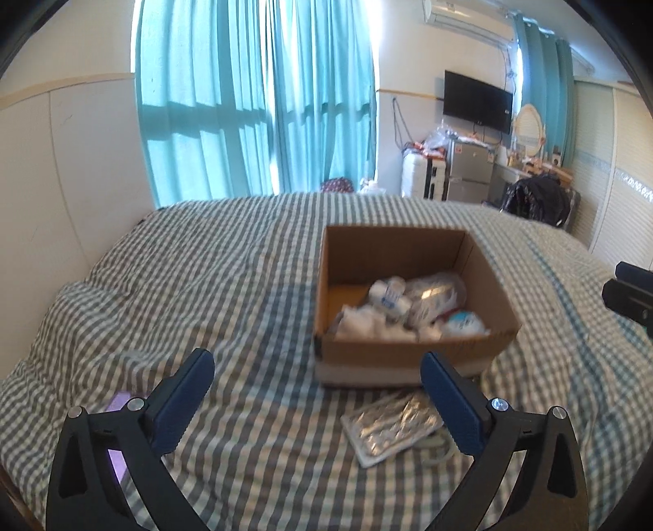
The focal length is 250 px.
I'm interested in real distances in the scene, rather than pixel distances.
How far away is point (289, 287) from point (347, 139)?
209.1 centimetres

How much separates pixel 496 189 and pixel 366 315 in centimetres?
227.1

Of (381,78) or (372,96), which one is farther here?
(372,96)

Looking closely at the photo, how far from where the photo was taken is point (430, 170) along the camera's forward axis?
1.57 meters

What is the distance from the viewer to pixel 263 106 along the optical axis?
1667 mm

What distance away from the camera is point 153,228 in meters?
0.56

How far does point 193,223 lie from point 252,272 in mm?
302

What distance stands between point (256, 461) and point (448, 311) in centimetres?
29.6

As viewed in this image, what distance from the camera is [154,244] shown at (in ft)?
1.66

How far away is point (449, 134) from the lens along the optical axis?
5.084ft

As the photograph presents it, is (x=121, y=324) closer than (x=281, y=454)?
No

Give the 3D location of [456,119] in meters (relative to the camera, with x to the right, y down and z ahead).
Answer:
(1.202, -1.382, 1.587)

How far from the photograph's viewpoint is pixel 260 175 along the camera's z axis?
5.947ft

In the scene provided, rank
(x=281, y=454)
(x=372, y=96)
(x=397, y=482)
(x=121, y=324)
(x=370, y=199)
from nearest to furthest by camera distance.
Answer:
(x=397, y=482) → (x=281, y=454) → (x=121, y=324) → (x=370, y=199) → (x=372, y=96)

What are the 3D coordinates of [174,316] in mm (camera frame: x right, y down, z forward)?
(-225, 57, 350)

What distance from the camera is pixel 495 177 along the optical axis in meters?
1.68

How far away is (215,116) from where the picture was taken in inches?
40.44
